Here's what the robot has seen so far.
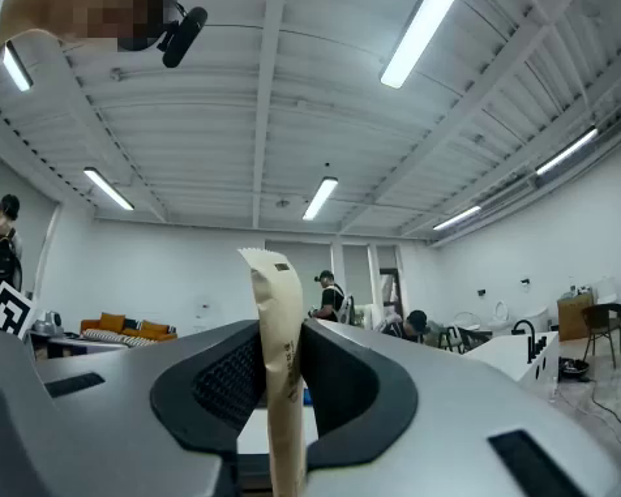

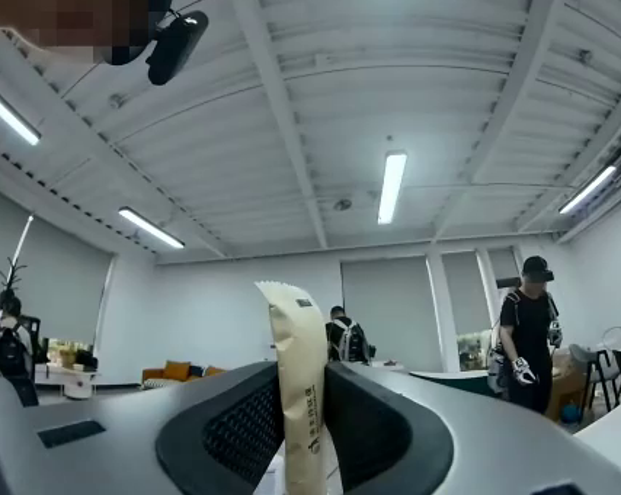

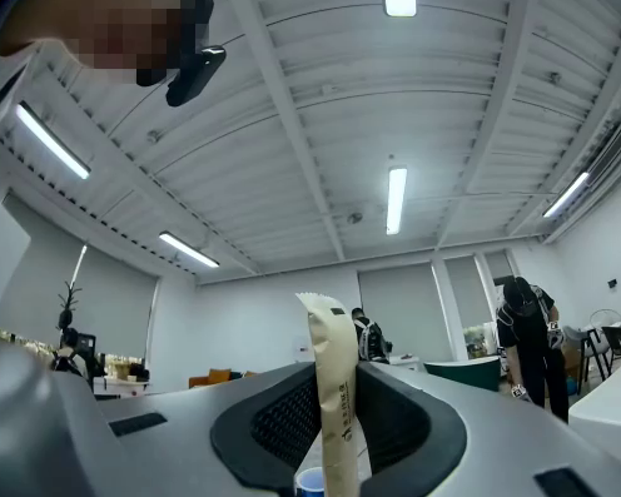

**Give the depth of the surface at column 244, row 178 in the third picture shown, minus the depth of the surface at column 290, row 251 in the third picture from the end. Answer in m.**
-2.19 meters

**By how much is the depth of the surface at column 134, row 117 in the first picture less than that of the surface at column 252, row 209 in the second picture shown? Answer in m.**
1.71 meters

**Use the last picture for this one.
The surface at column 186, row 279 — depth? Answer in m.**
4.50 meters

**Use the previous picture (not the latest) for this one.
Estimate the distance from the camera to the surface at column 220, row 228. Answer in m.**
3.49 meters

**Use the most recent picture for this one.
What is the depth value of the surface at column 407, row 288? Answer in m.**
3.30 meters

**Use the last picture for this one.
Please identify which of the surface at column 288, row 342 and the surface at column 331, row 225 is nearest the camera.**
The surface at column 331, row 225

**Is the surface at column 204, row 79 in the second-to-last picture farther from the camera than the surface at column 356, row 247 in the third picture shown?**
No

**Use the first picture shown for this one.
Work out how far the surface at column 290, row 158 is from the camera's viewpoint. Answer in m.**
2.30 meters

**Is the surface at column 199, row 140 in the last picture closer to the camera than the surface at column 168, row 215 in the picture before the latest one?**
Yes

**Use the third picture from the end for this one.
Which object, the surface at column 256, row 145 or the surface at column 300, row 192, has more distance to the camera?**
The surface at column 300, row 192

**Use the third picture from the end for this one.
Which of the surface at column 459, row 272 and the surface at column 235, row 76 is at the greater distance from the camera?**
The surface at column 459, row 272

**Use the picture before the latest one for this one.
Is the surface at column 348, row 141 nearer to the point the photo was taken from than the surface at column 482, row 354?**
Yes

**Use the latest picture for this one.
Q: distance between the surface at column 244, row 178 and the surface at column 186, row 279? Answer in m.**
3.65 meters

